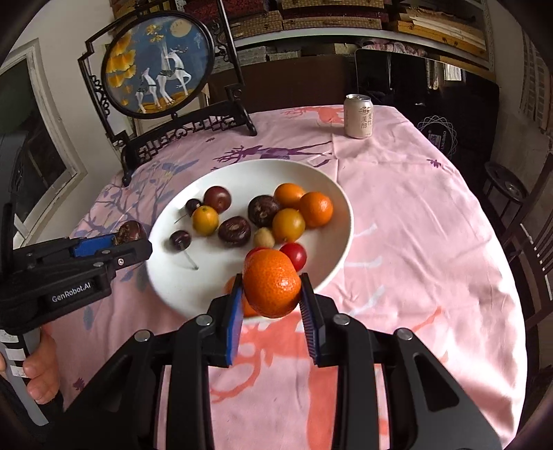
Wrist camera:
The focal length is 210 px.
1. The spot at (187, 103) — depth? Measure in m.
0.457
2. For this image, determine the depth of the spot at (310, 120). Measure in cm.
50.4
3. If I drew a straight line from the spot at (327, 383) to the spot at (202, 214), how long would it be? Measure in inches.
9.0
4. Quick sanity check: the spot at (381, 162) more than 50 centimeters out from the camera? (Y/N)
N
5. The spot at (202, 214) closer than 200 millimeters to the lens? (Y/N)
N
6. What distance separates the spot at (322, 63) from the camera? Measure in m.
0.840
